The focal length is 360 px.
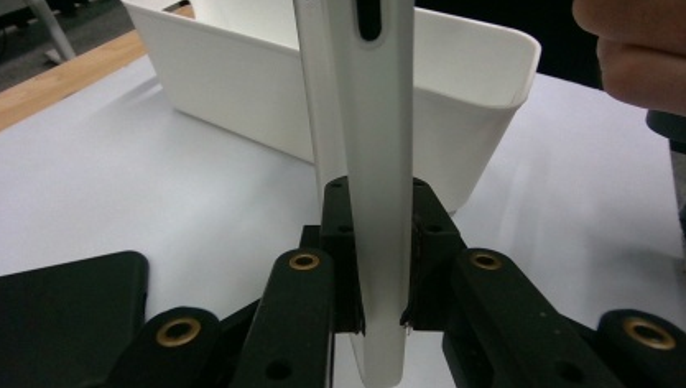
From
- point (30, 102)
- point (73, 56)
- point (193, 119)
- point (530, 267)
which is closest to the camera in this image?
point (530, 267)

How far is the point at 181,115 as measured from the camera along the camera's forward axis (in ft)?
1.02

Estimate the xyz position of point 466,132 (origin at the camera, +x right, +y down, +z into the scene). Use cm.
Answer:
(6.5, -3.3, 18.9)

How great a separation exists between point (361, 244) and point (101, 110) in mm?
334

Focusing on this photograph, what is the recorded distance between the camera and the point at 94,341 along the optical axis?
17.6 centimetres

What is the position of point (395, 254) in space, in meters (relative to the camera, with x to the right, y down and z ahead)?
(0.011, 0.012, 0.073)

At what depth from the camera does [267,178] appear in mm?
267

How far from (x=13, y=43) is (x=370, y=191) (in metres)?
2.20

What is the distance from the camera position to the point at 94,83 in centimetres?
37.8

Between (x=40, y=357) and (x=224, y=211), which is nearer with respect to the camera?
(x=40, y=357)

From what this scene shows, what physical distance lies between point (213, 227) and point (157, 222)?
0.04 m

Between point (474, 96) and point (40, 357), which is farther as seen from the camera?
point (474, 96)

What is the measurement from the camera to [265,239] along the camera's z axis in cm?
23.2

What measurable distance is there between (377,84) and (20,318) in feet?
0.75

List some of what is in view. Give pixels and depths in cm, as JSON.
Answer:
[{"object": "white tray", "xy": [453, 120], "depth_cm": 18.6}]

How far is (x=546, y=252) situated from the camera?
0.23 meters

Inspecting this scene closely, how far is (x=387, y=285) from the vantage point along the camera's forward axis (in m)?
0.08

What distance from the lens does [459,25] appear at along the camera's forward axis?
24.3cm
